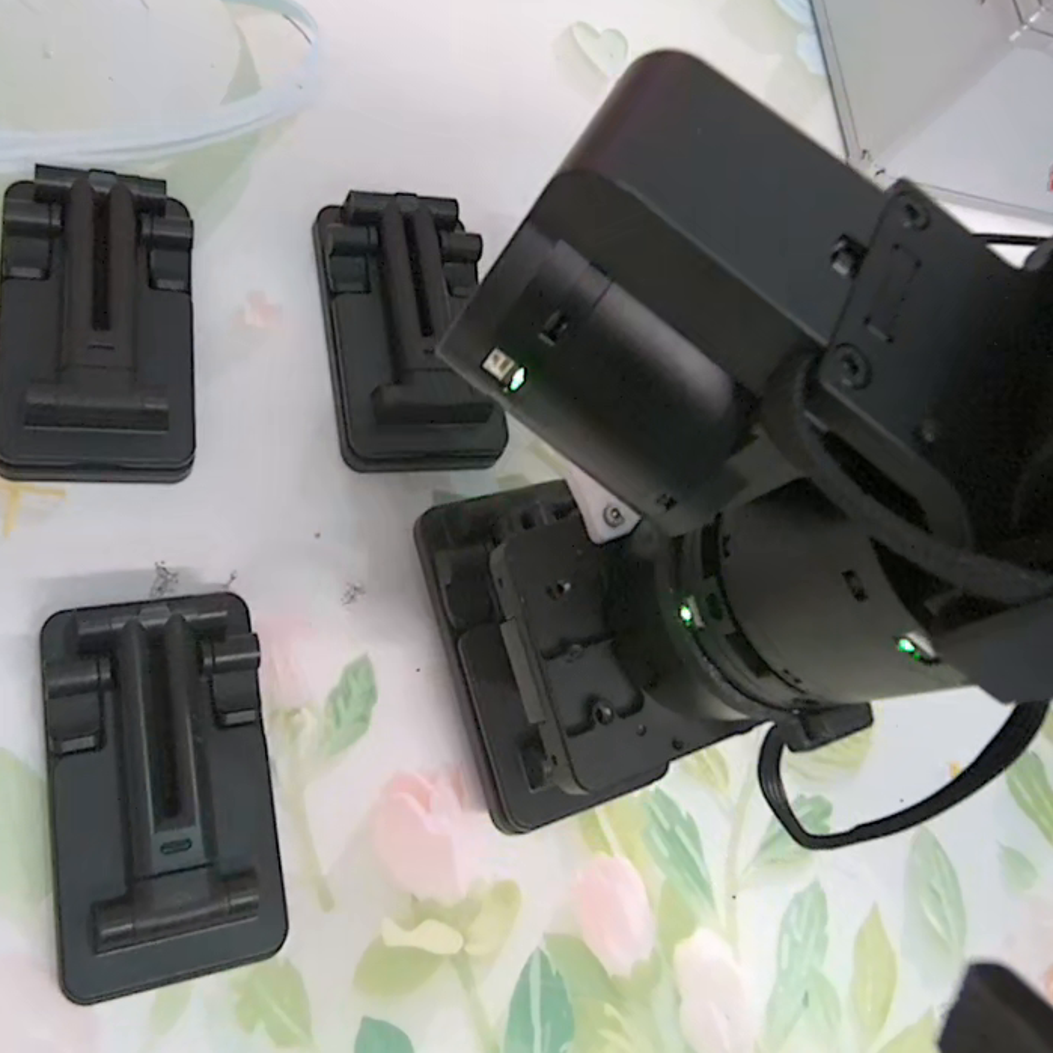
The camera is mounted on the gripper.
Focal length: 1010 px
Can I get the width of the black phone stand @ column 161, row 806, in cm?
6.8
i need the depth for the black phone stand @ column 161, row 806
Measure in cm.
31.6
